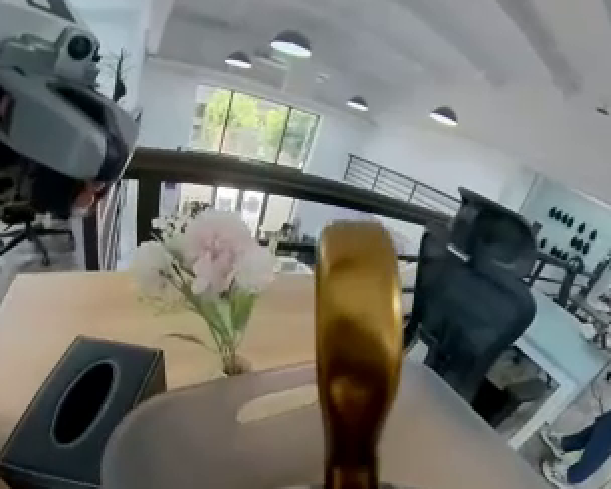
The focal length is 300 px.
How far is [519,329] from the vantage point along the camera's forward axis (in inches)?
25.45

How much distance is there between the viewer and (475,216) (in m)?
0.745

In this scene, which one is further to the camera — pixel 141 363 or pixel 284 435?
pixel 141 363

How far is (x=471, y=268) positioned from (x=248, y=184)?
2.252ft

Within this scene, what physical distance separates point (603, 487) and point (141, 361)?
2712mm

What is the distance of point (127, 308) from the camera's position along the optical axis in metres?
0.594

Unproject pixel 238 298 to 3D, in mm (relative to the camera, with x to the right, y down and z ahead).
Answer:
(-71, 54, 315)

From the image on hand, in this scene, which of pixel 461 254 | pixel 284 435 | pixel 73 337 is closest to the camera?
pixel 284 435

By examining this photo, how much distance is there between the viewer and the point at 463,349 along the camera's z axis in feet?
2.745

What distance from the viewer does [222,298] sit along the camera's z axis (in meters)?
0.308

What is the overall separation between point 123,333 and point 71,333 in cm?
10.1

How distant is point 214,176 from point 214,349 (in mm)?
502

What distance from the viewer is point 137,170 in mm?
767

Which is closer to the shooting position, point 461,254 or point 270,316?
point 270,316

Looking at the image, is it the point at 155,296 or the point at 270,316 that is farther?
the point at 270,316

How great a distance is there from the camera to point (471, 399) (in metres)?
0.820

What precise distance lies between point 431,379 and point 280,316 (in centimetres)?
49.5

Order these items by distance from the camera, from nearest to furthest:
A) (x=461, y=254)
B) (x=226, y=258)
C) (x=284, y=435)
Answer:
(x=284, y=435) < (x=226, y=258) < (x=461, y=254)

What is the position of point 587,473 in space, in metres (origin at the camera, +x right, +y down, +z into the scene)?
(1.571, 1.164, 0.903)

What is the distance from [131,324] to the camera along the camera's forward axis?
1.811 ft

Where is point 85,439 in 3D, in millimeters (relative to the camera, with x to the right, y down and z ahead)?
(-225, 169, 227)

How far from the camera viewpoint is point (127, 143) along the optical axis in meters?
0.177

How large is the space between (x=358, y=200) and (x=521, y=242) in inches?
22.12
